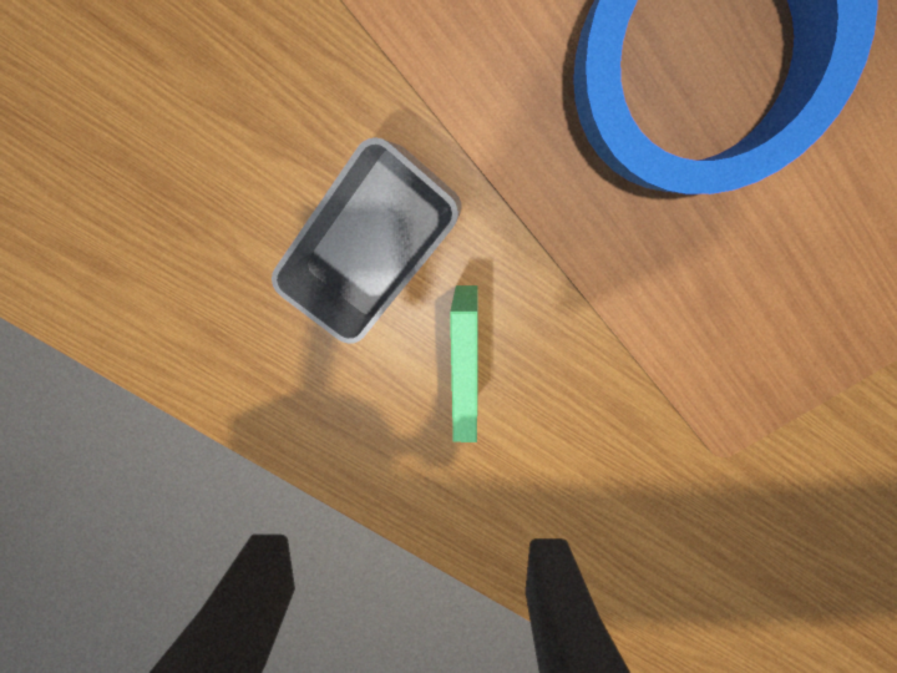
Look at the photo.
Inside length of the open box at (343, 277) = 7.6 cm
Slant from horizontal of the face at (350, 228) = 0 degrees
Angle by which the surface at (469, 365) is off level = 2 degrees
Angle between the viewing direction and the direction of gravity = 21 degrees
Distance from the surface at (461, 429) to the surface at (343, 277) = 9.8 cm
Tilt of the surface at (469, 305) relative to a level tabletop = 89 degrees
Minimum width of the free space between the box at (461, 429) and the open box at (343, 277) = 2.1 cm
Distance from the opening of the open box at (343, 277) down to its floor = 3.7 cm
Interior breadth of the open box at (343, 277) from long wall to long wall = 4.4 cm
